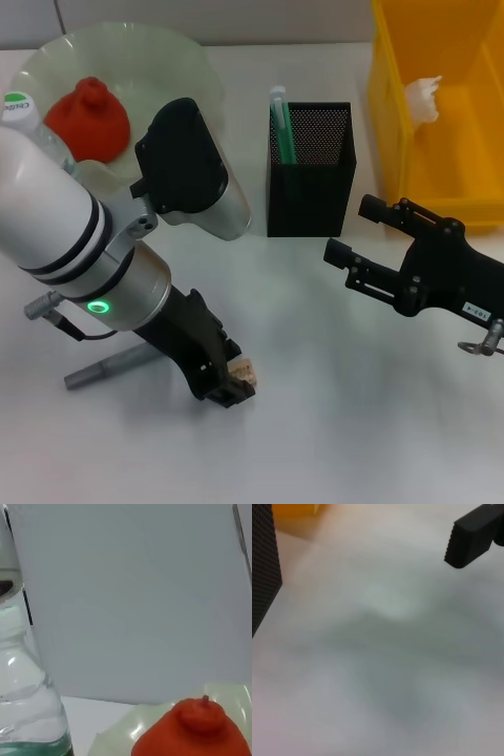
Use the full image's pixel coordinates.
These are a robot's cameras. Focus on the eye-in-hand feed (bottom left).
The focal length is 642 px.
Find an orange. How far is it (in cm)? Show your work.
Location: (189, 752)
Edge pixels: (132, 745), (246, 742)
Apparent span = sqrt((246 - 132)**2 + (745 - 742)**2) = 114 px
Actual span ~ 8.5 cm
Depth = focal length * actual span / apparent span = 642 * 8.5 / 114 = 47.9 cm
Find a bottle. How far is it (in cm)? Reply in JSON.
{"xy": [15, 722], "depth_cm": 40.2}
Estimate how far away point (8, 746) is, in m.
0.399
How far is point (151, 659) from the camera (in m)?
0.761
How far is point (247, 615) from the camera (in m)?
0.638
